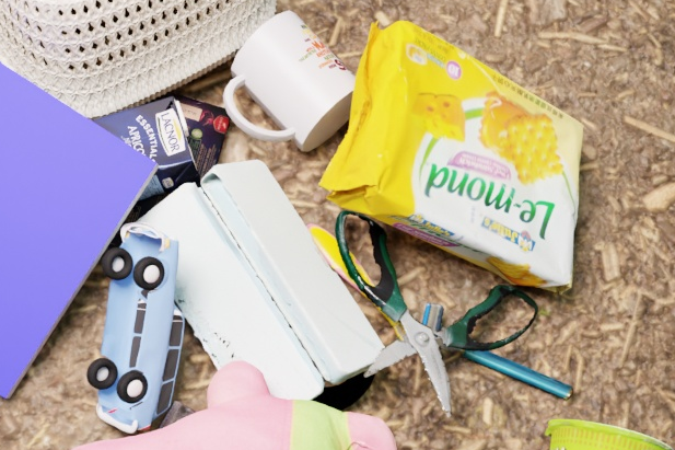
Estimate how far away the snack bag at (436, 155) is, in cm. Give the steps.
Edge pixels: (351, 104), (579, 206)
Actual size ~ 20.5 cm
Apparent size = sqrt((579 - 351)**2 + (206 - 104)**2) = 250 px
Focal length ~ 1000 px
Depth = focal length * actual size / apparent size = 1000 * 20.5 / 250 = 82.0 cm
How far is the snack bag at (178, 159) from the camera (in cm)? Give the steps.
Edge pixels: (223, 109), (130, 220)
Actual size ~ 12.0 cm
Apparent size = sqrt((223 - 130)**2 + (220 - 109)**2) = 145 px
Depth = focal length * actual size / apparent size = 1000 * 12.0 / 145 = 82.8 cm
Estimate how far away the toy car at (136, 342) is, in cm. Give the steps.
Edge pixels: (152, 229), (124, 433)
Actual size ~ 15.3 cm
Apparent size = sqrt((152 - 124)**2 + (433 - 229)**2) = 206 px
Depth = focal length * actual size / apparent size = 1000 * 15.3 / 206 = 74.3 cm
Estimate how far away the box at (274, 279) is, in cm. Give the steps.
Edge pixels: (183, 183), (324, 394)
Actual size ~ 19.9 cm
Apparent size = sqrt((324 - 183)**2 + (394 - 183)**2) = 254 px
Depth = focal length * actual size / apparent size = 1000 * 19.9 / 254 = 78.3 cm
